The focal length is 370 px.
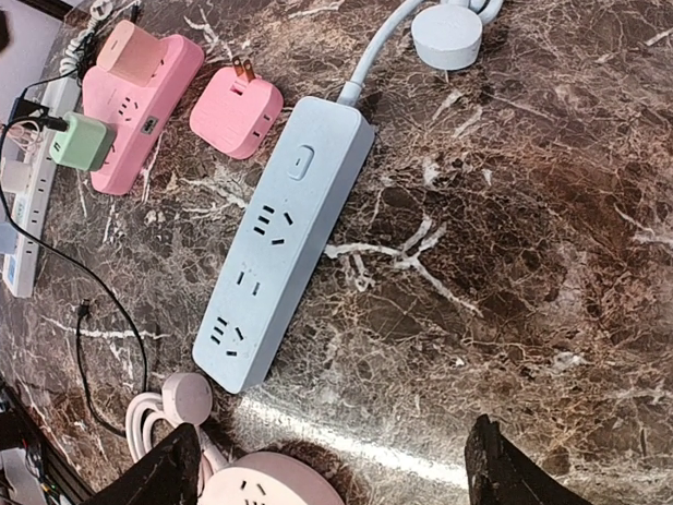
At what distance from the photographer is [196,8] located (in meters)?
0.295

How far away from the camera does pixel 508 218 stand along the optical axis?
17.3 cm

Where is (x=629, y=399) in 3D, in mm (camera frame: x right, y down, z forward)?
(147, 73, 137)

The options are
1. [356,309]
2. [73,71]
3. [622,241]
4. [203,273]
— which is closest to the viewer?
[622,241]

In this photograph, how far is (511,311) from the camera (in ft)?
0.554

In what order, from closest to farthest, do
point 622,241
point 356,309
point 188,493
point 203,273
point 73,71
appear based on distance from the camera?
point 188,493, point 622,241, point 356,309, point 203,273, point 73,71

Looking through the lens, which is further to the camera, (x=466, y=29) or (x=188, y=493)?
(x=466, y=29)

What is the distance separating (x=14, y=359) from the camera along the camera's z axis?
1.417ft

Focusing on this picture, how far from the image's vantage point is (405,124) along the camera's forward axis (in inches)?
7.87

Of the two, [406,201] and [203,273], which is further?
[203,273]

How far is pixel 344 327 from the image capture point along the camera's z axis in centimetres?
20.5

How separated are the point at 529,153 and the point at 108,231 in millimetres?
349

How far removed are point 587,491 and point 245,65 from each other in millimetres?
334

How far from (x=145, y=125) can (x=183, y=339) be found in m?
0.175

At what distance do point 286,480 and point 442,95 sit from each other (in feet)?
0.770

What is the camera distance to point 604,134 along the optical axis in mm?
153

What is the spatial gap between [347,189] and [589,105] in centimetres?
14.3

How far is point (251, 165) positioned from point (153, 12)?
0.278 meters

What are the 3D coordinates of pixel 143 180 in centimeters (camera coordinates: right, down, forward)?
(-16.9, -6.3, 29.4)

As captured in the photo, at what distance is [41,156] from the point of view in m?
0.362

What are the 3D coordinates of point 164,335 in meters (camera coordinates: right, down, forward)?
(-0.134, 0.065, 0.266)

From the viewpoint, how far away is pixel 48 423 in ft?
1.209

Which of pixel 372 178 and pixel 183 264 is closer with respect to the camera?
pixel 372 178
